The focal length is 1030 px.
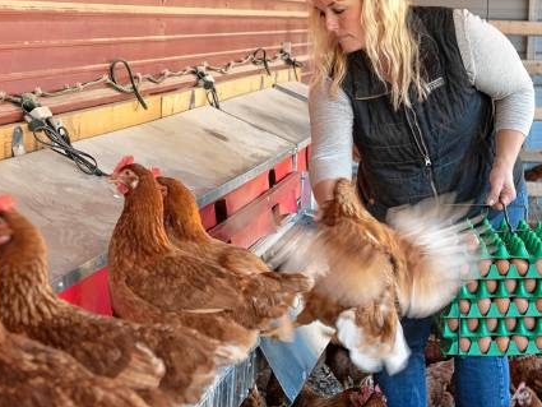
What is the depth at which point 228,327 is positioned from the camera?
271 cm

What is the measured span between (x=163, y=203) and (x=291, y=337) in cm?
60

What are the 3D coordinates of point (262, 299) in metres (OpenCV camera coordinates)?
(-0.02, 0.26, 2.75)

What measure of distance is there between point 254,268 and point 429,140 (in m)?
1.22

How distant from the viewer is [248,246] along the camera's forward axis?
207 inches

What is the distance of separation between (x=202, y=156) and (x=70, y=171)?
3.83 feet

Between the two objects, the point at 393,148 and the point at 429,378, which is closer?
the point at 393,148

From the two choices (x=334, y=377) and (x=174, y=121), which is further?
(x=334, y=377)

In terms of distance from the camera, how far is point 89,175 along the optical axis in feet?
11.5

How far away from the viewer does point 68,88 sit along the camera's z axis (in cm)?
396

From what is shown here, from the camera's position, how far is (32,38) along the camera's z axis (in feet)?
12.2

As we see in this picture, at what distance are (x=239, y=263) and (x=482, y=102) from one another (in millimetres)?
1517

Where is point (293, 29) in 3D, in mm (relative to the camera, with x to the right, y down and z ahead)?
(208, -1550, 9235)

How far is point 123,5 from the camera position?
466 centimetres

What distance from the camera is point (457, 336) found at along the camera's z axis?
138 inches

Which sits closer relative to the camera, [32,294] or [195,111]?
[32,294]

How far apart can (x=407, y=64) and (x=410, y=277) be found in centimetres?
86

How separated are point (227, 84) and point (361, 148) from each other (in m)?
2.75

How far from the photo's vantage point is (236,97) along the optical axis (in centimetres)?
678

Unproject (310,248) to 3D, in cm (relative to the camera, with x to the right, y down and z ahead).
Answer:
(12, 14, 311)

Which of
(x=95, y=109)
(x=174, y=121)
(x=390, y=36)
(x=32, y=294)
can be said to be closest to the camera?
(x=32, y=294)

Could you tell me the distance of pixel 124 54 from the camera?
4.69 m

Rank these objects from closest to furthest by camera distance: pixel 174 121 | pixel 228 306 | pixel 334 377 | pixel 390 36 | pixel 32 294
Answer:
pixel 32 294 < pixel 228 306 < pixel 390 36 < pixel 174 121 < pixel 334 377
